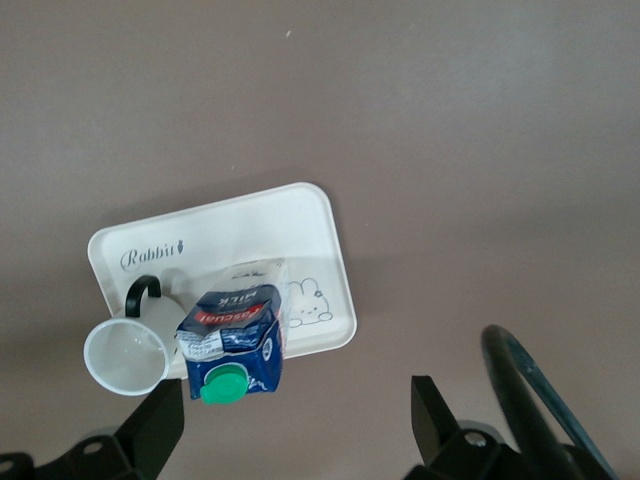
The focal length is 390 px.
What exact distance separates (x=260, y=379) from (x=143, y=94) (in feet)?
1.13

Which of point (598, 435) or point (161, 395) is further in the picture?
point (598, 435)

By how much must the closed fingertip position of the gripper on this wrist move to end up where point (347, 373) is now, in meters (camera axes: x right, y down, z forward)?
(0.045, 0.121, 0.365)

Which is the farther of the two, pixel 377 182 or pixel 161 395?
pixel 377 182

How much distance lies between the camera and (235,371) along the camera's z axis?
0.28 meters

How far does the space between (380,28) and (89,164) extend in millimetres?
371

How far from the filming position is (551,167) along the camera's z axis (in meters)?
0.45

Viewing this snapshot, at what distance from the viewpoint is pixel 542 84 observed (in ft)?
1.41

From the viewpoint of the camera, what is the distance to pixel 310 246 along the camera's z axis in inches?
18.79

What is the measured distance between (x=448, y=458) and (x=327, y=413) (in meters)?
0.49

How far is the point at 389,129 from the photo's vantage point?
44.4 cm

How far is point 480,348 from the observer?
0.52 metres

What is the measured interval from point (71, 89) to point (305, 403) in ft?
1.61

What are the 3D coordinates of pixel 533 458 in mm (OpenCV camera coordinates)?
(48, 49, 87)

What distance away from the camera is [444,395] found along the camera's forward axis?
0.54 meters

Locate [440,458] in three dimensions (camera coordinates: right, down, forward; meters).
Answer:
(0.029, 0.054, 0.095)

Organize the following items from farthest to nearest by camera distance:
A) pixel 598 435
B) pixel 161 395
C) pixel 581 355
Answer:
pixel 598 435, pixel 581 355, pixel 161 395

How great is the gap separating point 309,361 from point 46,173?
1.325 ft

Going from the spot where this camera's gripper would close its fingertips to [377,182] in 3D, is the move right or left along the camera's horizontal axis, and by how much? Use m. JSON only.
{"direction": "right", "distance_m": 0.076}

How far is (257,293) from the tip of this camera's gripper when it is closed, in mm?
214

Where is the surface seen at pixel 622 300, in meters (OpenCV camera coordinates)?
(0.389, 0.076, 0.496)

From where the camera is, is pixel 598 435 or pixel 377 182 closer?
pixel 377 182

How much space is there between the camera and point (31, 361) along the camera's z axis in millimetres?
528

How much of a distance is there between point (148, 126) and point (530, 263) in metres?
0.49

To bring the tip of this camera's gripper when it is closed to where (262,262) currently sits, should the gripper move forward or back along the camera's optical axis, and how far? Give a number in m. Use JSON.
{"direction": "forward", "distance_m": 0.312}

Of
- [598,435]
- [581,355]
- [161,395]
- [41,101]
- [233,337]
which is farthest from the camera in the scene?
[598,435]

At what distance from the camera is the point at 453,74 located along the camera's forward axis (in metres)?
0.43
